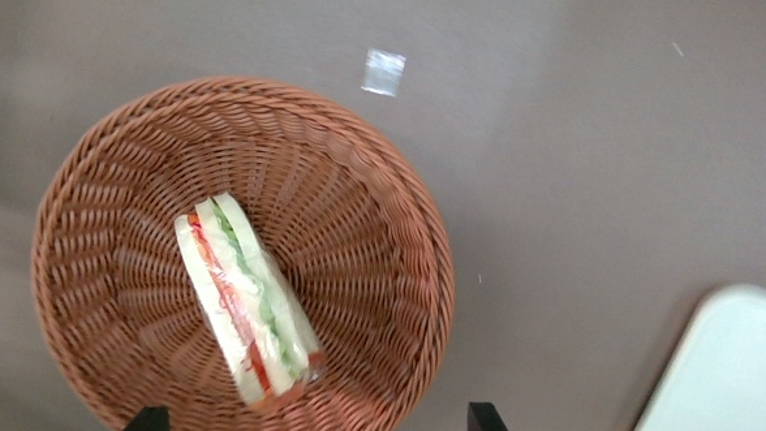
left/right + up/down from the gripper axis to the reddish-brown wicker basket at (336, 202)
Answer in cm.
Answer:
Move the gripper 0.1 centimeters right and 3.3 centimeters up.
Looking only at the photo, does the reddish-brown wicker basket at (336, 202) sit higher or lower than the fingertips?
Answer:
The reddish-brown wicker basket at (336, 202) is higher in the photo.
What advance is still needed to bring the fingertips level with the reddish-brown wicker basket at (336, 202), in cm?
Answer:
22.9 centimeters along the approach axis.
